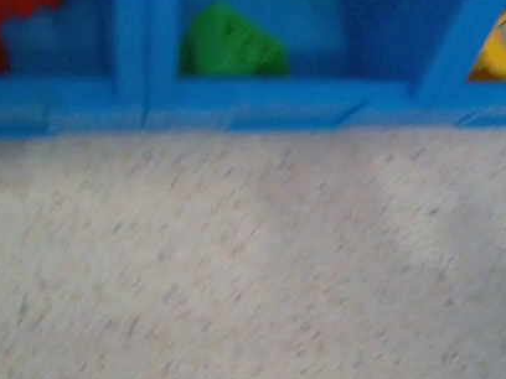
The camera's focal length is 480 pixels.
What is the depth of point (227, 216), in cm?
27.9
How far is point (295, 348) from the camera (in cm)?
28.2
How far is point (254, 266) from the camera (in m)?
0.281
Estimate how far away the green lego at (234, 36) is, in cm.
25.5
